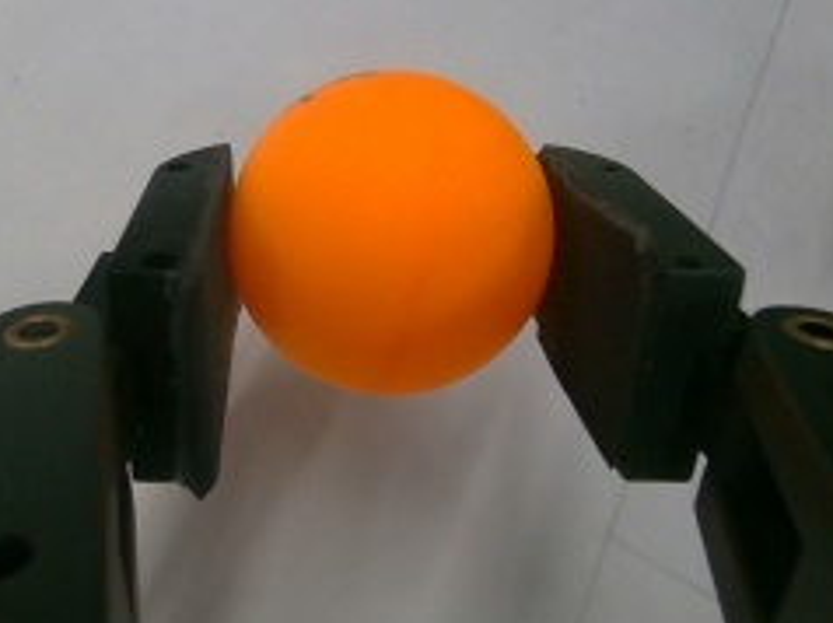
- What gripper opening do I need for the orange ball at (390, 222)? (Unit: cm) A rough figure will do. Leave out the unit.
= 4
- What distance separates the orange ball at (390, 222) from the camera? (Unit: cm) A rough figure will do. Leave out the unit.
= 9
